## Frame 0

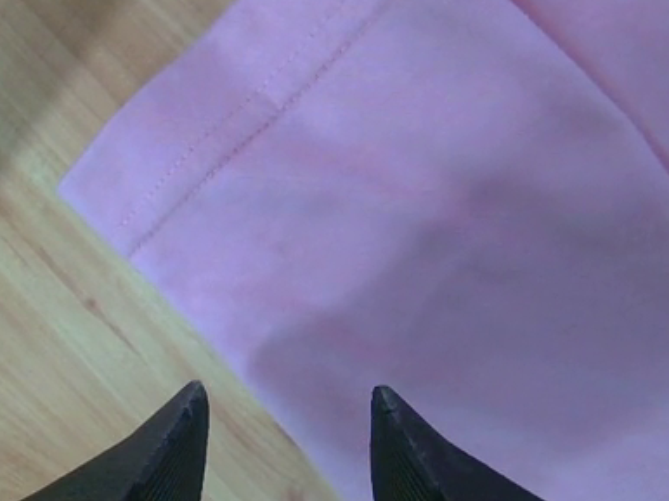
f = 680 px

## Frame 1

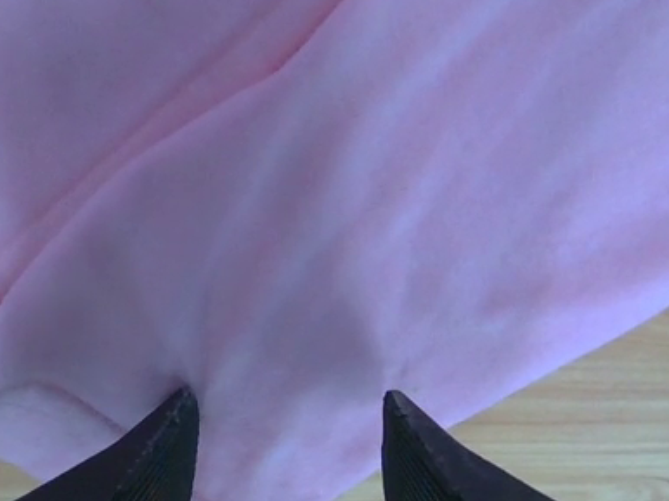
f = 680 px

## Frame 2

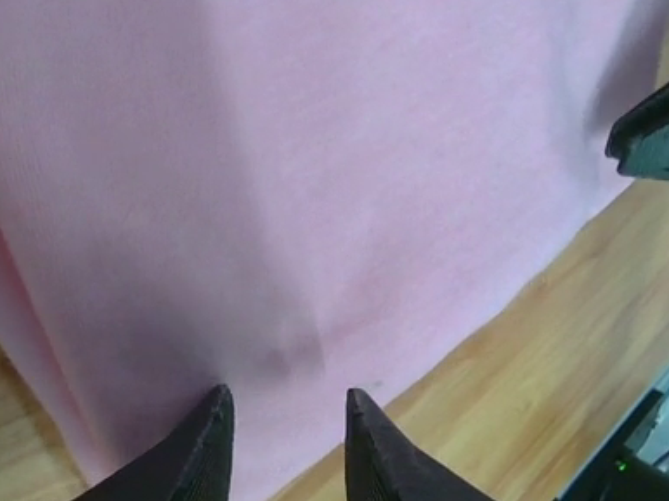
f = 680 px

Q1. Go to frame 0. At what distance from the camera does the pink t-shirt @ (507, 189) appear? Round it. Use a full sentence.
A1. Measured from the camera, the pink t-shirt @ (507, 189) is 14 centimetres away.

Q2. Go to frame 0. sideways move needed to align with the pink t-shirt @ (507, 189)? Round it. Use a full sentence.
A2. The left/right displacement of the pink t-shirt @ (507, 189) relative to the tool tip is 4 centimetres right.

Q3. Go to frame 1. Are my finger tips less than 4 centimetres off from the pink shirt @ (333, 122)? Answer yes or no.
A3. No

